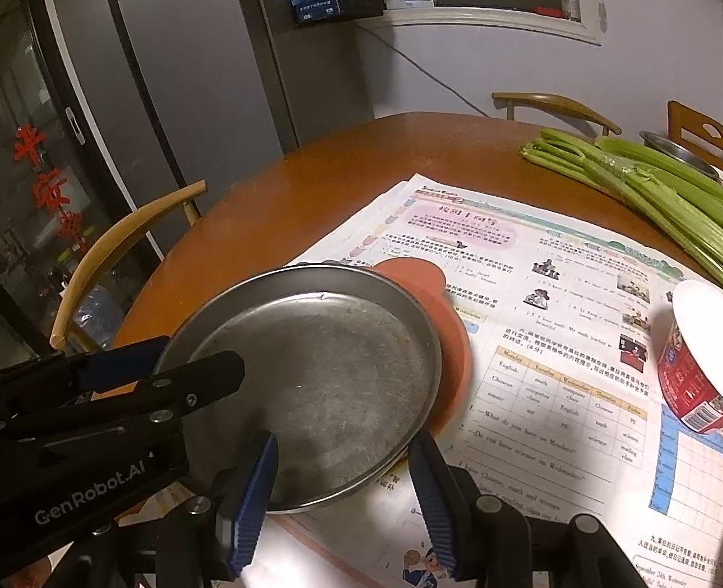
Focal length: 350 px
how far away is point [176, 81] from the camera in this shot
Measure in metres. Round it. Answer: I'd estimate 0.78 m.
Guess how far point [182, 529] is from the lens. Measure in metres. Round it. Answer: The depth is 0.06 m.
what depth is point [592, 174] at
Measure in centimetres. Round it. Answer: 36 cm, roughly.
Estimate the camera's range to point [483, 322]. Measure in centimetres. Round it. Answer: The depth is 22 cm.
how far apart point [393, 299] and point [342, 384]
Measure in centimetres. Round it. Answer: I get 5 cm.
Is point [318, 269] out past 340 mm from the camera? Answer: no
